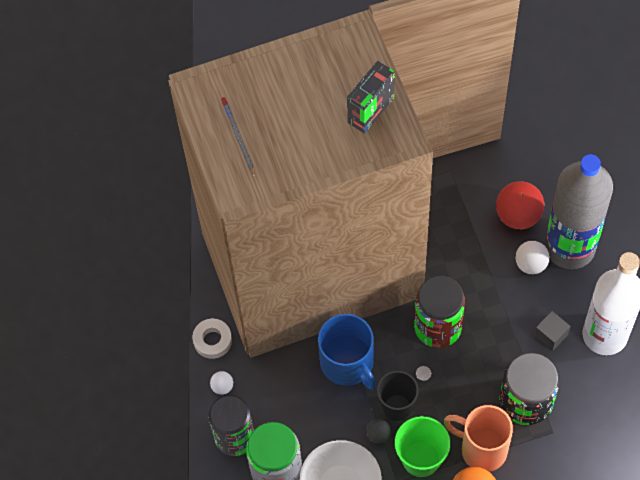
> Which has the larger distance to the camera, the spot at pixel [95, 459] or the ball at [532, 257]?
spot at pixel [95, 459]
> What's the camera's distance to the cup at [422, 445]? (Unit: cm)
277
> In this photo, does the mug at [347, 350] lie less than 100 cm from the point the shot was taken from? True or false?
False
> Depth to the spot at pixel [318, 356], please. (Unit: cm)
285
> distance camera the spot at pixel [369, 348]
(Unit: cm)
284
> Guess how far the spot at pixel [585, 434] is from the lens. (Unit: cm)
277
